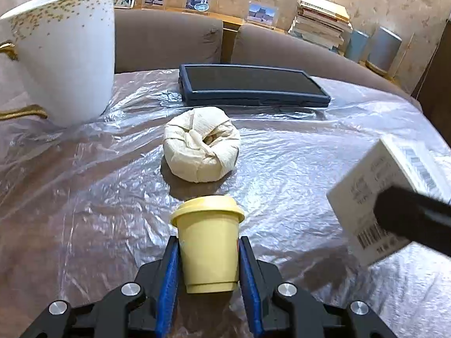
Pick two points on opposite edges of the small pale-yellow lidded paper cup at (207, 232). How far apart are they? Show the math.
True size ≈ 4.2 cm
Edge pixels: (206, 195), (210, 293)
Size in pixels = √((210 - 206)² + (293 - 195)²) = 98 px
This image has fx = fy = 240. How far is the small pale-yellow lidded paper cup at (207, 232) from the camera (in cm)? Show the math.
Distance from the camera = focal length × true size / size in pixels = 240 × 4.2 / 98 = 10.3 cm
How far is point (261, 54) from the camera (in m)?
0.881
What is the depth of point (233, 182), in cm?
16.4
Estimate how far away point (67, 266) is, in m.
0.116
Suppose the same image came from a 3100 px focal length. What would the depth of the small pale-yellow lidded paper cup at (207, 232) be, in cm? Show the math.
Distance from the camera = focal length × true size / size in pixels = 3100 × 4.2 / 98 = 132.9 cm
